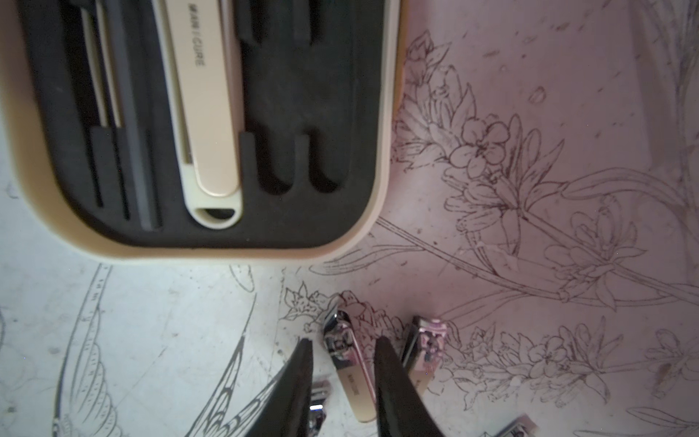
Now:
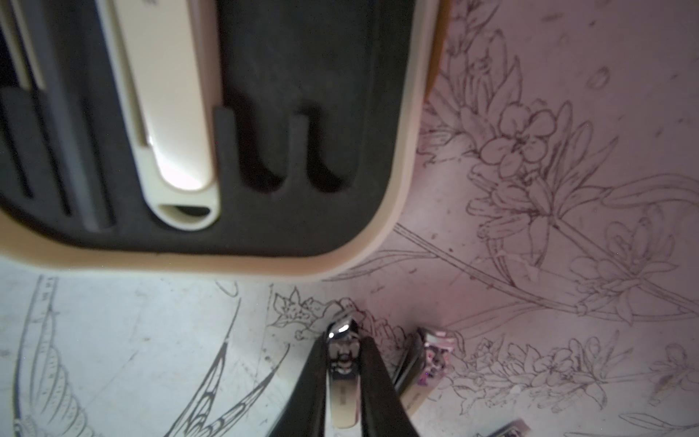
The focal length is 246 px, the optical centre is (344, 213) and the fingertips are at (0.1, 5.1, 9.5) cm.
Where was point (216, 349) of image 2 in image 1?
[234, 343]
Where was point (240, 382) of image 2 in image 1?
[256, 376]
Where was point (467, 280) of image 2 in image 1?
[453, 270]
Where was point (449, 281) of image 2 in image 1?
[437, 272]
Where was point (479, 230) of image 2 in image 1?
[457, 224]
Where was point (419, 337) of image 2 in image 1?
[414, 325]
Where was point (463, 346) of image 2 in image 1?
[458, 335]
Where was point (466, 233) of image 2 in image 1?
[447, 227]
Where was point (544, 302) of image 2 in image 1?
[527, 289]
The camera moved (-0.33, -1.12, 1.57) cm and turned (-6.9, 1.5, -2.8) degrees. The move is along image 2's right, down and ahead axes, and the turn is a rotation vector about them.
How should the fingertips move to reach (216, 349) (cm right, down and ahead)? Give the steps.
In image 1: (234, 343)
Lens distortion: small
With the camera's turn undone = (234, 343) rotated by (6.9, -1.5, 2.8) degrees = (227, 303)
Parallax in y = 303 - 349 = -46 px
Pixels from centre = 303 - 213 = 90 px
Depth = (focal length × move down - pixels from centre × move ahead) / parallax = (246 × (-1.12) - 90 × 1.57) / (-46) = (-275.52 - 141.3) / (-46) = -416.82 / (-46) = 9.1 cm
Right of the camera ≈ -4.7 cm
Down from the camera ≈ 4.7 cm
Offset = (right, down, depth) - fingertips = (-4.7, 4.7, 9.1) - (0.1, 5.1, 9.5) = (-4.8, -0.4, -0.4) cm
Between the fingers? maybe
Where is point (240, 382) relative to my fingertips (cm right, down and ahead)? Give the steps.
In image 1: (256, 376)
Lens distortion: small
With the camera's turn undone = (256, 376) rotated by (6.9, -1.5, 2.8) degrees = (248, 333)
Parallax in y = 333 - 382 = -49 px
Pixels from centre = 333 - 213 = 120 px
Depth = (focal length × move down - pixels from centre × move ahead) / parallax = (246 × (-1.12) - 120 × 1.57) / (-49) = (-275.52 - 188.4) / (-49) = -463.92 / (-49) = 9.5 cm
Right of the camera ≈ -4.0 cm
Down from the camera ≈ 6.1 cm
Offset = (right, down, depth) - fingertips = (-4.0, 6.1, 9.5) - (0.1, 5.1, 9.5) = (-4.1, 1.0, 0.0) cm
Between the fingers? maybe
